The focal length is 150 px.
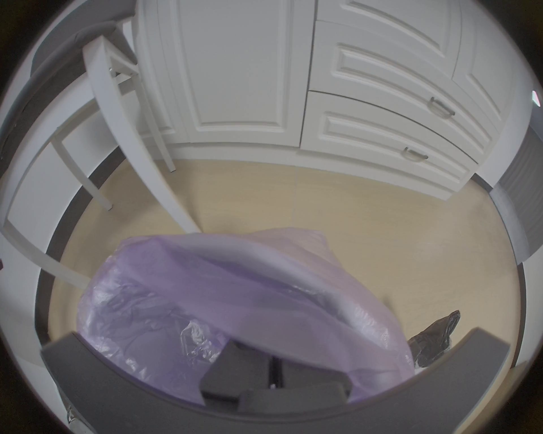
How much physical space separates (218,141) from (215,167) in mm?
103

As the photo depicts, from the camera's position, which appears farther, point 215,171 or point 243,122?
point 215,171

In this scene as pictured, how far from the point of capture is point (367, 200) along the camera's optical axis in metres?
0.44

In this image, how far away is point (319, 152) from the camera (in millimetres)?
453

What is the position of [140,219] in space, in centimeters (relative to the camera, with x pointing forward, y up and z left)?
(38.4, -0.6, 43.8)

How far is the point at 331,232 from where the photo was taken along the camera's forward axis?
1.214ft

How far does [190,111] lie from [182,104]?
0.04m

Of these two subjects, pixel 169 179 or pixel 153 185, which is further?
pixel 169 179

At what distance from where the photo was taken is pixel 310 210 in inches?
16.17

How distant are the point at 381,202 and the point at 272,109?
0.46 metres

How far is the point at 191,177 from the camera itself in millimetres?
490

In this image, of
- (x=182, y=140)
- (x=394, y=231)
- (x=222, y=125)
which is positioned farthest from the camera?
(x=182, y=140)

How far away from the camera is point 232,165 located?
525mm

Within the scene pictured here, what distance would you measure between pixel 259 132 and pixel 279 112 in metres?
0.09

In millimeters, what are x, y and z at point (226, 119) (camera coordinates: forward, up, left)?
(394, 305, 141)

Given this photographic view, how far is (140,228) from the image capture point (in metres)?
0.37

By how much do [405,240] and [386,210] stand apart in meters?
0.12

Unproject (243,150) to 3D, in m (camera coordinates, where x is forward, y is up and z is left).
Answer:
(0.497, 0.242, 0.103)

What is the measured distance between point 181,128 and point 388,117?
66.3 cm

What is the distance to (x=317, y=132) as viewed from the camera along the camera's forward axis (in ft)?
1.27

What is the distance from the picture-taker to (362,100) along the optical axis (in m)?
0.28

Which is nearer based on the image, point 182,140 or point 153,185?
point 153,185

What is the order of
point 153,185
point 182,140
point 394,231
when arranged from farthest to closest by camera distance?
point 182,140
point 394,231
point 153,185
